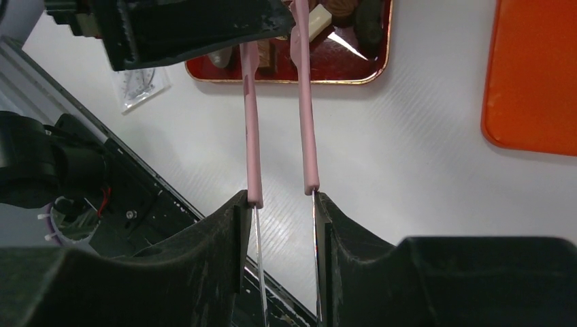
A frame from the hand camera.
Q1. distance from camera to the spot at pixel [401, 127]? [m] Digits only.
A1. 0.311

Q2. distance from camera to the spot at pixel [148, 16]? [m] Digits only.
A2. 0.115

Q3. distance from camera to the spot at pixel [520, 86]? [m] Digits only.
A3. 0.285

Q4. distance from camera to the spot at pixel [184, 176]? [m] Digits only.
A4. 0.371

